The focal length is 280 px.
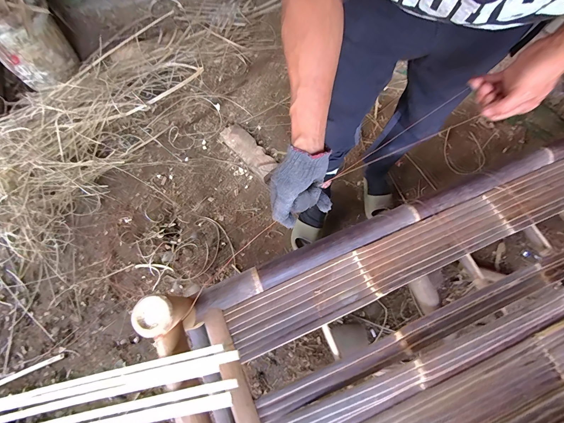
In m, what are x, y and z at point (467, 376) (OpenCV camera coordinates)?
(0.420, 0.374, 0.631)

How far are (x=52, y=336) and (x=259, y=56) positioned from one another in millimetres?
1441

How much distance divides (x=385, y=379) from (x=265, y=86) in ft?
4.075

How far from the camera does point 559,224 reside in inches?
44.09

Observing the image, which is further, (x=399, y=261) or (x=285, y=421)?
(x=399, y=261)

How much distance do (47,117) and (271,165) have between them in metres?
0.931

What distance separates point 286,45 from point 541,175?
0.855m

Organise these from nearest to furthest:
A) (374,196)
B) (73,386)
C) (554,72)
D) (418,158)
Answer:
(554,72) < (73,386) < (374,196) < (418,158)

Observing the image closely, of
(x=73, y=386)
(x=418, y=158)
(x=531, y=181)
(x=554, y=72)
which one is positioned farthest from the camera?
(x=418, y=158)

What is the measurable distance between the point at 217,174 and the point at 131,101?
1.609 feet

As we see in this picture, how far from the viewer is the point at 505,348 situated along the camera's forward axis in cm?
64.4

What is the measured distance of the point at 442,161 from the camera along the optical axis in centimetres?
120.9

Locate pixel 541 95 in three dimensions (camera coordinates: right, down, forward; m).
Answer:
(0.360, -0.160, 0.386)

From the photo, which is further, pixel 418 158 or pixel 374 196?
pixel 418 158

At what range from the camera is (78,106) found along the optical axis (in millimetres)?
1162

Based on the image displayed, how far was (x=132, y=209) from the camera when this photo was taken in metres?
1.120

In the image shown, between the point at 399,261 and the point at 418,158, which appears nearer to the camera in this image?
the point at 399,261

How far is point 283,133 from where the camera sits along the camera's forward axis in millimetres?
1251

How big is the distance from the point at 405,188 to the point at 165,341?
101.5cm

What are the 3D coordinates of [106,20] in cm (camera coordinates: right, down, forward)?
(-89.7, -97.4, 141.7)

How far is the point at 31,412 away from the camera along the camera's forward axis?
63.2cm

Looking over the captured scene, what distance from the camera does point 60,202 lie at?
109.8cm

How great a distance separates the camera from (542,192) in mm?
778
